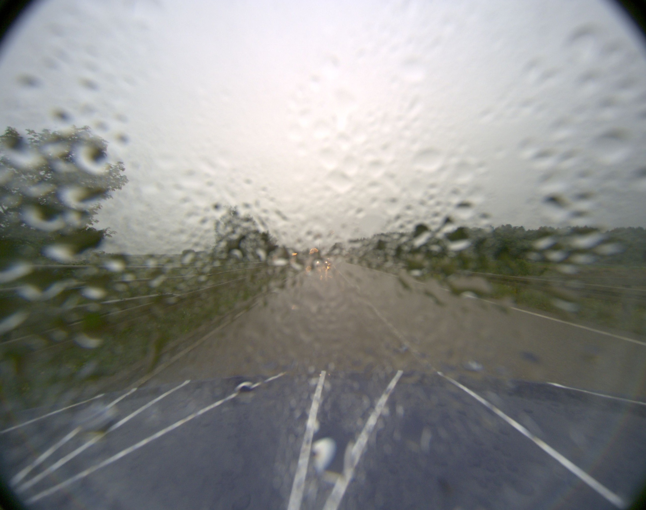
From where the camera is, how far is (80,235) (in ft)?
29.5

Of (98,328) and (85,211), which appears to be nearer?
(98,328)

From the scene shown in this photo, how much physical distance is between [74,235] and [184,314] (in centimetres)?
771

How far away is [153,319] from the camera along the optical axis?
4397 mm

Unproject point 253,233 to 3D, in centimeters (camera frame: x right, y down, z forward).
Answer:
(-783, -270, 2514)

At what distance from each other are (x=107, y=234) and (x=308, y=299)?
30.5ft

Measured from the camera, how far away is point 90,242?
30.7 feet

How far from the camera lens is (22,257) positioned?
690 cm

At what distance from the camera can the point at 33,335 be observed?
2.73m

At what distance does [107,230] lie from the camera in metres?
9.88

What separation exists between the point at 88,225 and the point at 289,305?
9668 millimetres

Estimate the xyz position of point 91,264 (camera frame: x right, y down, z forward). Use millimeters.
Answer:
(-9631, 274, 9381)

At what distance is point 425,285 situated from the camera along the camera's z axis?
37.9ft

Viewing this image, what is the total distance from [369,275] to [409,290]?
25.6 ft

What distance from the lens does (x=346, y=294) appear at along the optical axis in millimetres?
9786

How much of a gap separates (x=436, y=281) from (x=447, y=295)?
15.1 ft

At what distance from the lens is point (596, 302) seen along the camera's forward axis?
4.96 m

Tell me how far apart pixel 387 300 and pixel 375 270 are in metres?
16.3

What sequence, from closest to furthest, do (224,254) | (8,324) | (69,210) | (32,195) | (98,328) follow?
1. (98,328)
2. (8,324)
3. (32,195)
4. (69,210)
5. (224,254)

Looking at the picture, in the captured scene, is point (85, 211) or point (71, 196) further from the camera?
point (85, 211)

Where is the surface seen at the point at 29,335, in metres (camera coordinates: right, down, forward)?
(-3.50, 0.93, 2.69)

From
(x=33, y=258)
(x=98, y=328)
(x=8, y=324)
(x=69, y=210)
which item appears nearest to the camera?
(x=98, y=328)

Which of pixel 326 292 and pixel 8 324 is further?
pixel 326 292
